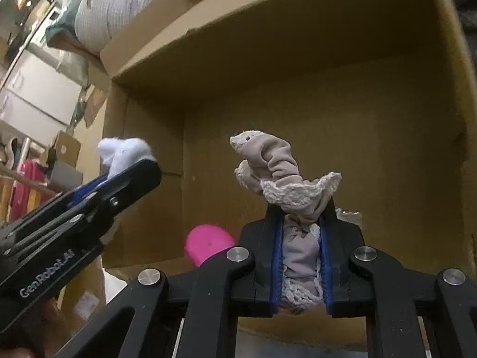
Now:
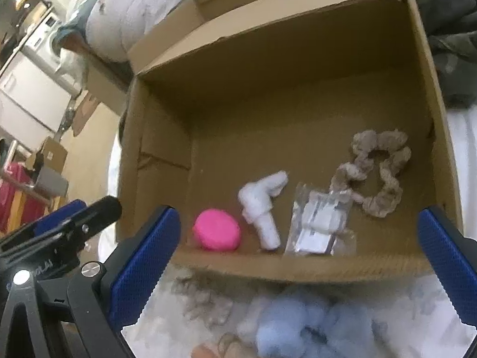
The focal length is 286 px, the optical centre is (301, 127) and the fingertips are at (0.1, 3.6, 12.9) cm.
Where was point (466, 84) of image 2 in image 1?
out of view
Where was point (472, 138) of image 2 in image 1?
out of view
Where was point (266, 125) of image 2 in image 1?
[262, 124]
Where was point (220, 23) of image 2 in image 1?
[206, 7]
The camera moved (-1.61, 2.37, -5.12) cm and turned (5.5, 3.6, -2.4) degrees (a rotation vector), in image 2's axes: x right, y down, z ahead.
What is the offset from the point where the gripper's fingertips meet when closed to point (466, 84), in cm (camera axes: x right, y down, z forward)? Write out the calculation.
Match in image 1: out of view, so can't triangulate
Depth ~ 24.5 cm
Right of the camera ~ 16.2 cm
Down from the camera ~ -4.2 cm
Offset = (right, down, depth) - fingertips = (16.2, -4.2, 24.5) - (0.1, 3.6, 12.9) = (16.1, -7.8, 11.6) cm
Between the fingers? no
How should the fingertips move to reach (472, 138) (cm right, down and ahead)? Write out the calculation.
Match in image 1: out of view, so can't triangulate
Depth ~ 24.0 cm
Right of the camera ~ 16.4 cm
Down from the camera ~ 1.0 cm
Offset = (right, down, depth) - fingertips = (16.4, 1.0, 24.0) - (0.1, 3.6, 12.9) = (16.3, -2.6, 11.1) cm
Between the fingers? no
